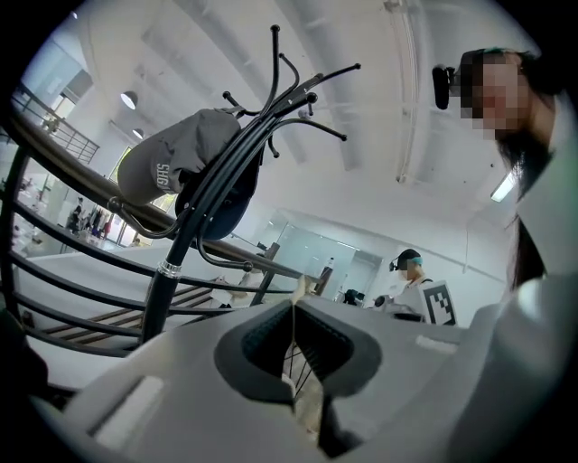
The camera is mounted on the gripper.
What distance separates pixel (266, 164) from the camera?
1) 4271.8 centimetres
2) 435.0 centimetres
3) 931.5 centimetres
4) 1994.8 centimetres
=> 2
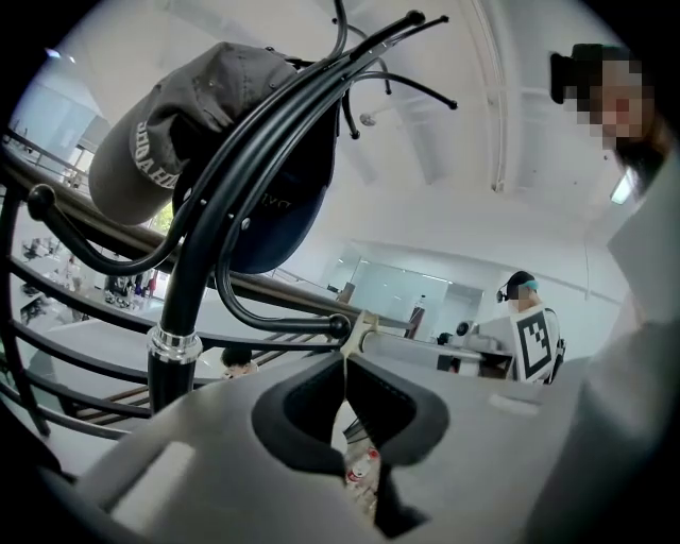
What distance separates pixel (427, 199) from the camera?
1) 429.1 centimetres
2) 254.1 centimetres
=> 2
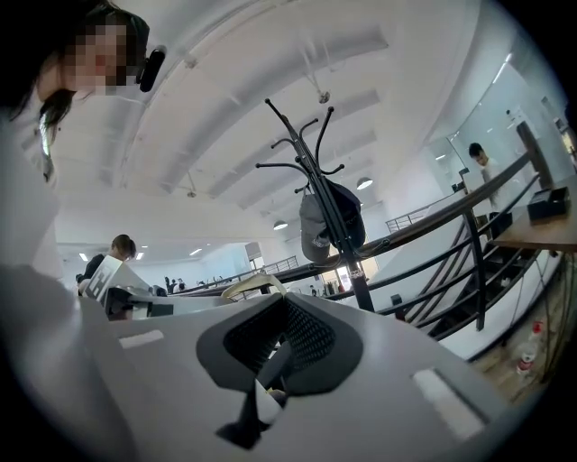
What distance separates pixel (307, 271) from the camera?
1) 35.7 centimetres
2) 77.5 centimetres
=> 2
